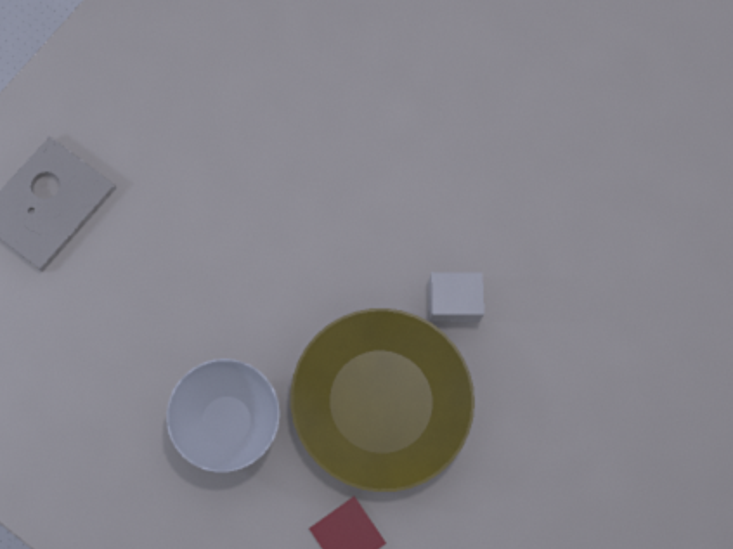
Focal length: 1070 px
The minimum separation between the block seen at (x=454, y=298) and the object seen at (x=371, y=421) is 7 millimeters.
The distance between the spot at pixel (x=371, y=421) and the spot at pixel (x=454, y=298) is 143 millimeters.
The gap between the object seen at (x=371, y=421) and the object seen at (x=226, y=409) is 15 millimeters.
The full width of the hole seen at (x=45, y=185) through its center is 30 millimeters.
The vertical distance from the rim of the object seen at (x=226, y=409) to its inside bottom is 39 millimeters.
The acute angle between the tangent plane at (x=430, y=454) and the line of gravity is 58 deg.
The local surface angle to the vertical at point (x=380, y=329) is 58 deg.
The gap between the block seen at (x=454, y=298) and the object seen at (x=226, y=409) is 169 millimeters.
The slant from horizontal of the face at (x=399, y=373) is 0 deg.
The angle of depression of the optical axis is 73 deg.
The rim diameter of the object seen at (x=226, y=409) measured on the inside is 100 millimeters.
